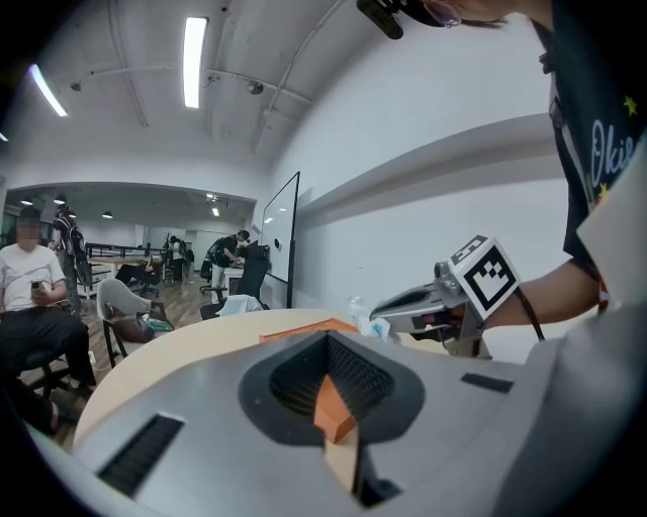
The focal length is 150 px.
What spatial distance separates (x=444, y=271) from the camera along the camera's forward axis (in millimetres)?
167

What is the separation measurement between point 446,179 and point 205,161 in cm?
347.5

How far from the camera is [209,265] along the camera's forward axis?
2.492m

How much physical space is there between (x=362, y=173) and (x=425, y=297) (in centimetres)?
76.2

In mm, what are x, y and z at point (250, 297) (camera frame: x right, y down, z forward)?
(-687, 356, 1301)

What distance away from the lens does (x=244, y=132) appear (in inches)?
84.69

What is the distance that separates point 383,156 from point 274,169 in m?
2.588

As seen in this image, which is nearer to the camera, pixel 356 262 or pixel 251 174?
pixel 356 262

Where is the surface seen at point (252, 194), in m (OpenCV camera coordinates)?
(-1.417, -1.266, 2.685)

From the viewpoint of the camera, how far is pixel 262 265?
1.538 metres

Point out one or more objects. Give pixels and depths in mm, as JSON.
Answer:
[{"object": "tissue", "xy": [376, 327], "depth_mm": 188}]

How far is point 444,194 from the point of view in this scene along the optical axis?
21.15 inches

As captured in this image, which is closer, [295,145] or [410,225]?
[410,225]

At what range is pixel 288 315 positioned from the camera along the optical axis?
709 mm

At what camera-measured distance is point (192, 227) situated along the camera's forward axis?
12.616ft

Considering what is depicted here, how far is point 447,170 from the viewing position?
0.514 metres

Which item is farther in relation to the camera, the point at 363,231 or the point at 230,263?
the point at 230,263

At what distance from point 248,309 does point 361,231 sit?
3.670 ft
